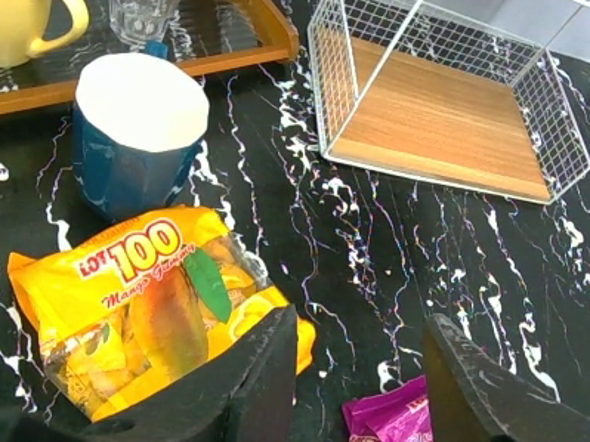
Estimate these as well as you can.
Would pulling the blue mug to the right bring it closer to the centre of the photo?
yes
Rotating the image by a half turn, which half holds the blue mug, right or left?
right
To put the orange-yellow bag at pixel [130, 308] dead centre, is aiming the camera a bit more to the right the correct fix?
no
